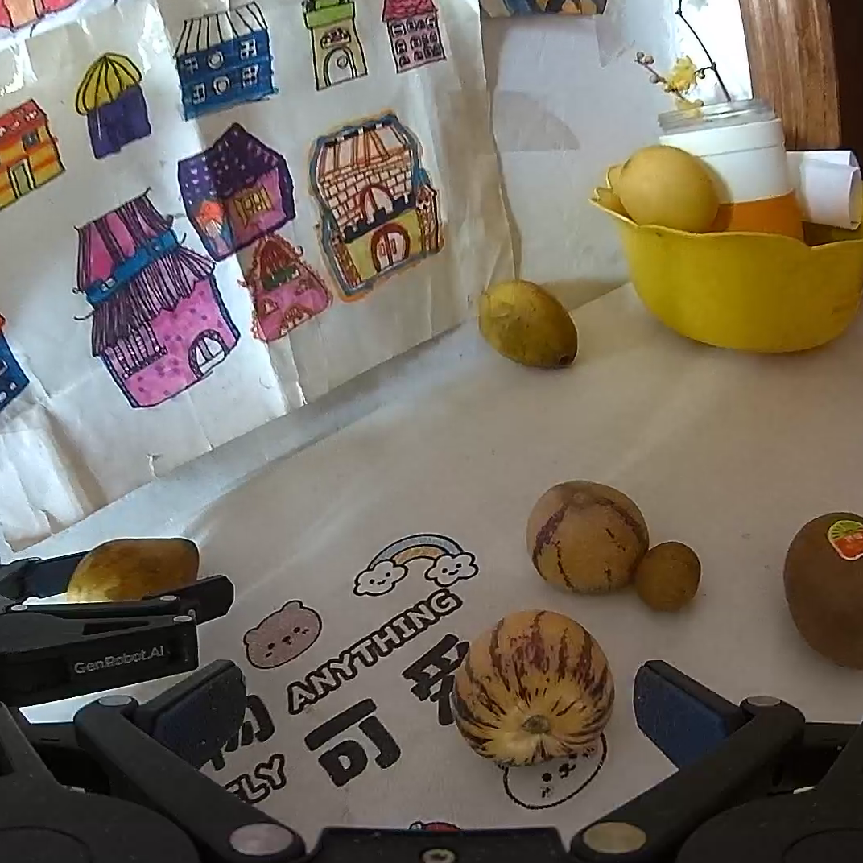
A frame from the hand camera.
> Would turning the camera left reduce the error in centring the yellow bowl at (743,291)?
no
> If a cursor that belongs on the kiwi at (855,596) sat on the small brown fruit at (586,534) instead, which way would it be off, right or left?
left
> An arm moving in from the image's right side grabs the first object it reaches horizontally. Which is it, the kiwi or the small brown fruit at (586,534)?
the kiwi
